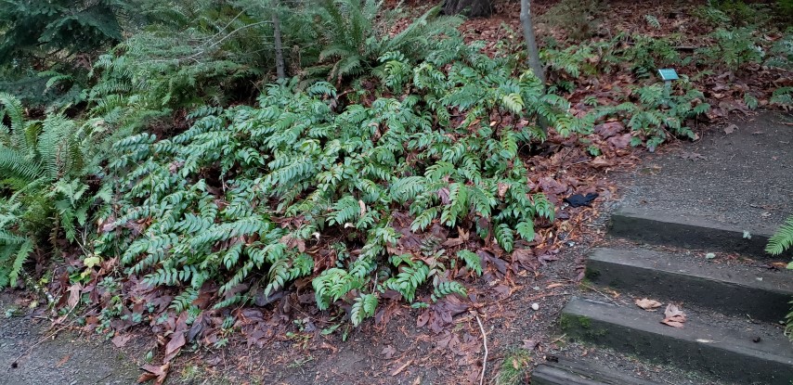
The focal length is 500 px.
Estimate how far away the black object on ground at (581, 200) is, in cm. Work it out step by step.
Opposite edges: (563, 200), (598, 196)
True size ≈ 31.0 cm
Apparent size = √((598 - 563)² + (200 - 196)²) = 35 px
Depth = focal length × true size / apparent size = 500 × 31.0 / 35 = 442.9 cm
